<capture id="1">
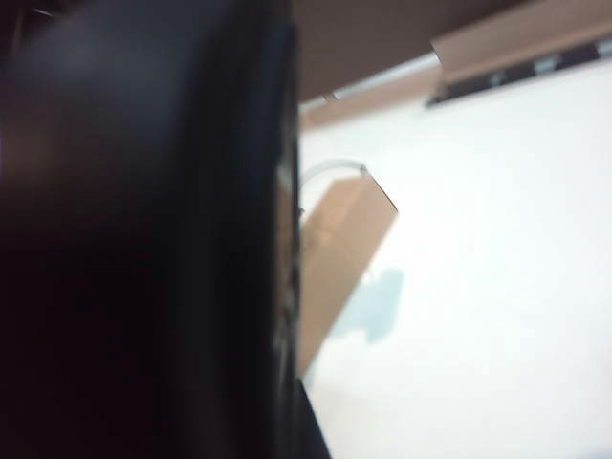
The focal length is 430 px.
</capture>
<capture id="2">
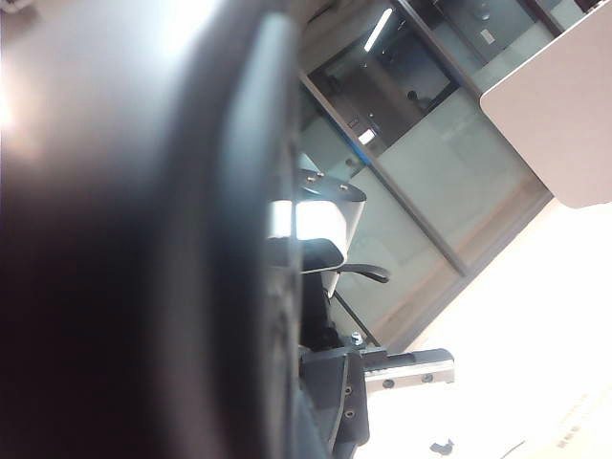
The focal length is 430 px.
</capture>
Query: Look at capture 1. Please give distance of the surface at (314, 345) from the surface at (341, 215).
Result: 14.2 cm.
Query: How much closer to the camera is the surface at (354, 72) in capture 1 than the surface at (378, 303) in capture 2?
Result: 237.2 cm.
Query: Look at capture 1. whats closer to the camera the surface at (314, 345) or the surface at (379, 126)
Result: The surface at (314, 345).
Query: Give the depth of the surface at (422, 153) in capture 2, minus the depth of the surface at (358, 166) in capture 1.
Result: 271.0 cm.
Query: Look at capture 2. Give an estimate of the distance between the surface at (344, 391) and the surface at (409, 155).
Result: 332.5 cm.
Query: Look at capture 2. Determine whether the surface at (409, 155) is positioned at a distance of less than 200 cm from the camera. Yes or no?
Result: No.
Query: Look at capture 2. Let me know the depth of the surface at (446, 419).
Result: 64.8 cm.
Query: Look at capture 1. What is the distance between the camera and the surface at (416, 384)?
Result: 35.6 cm.
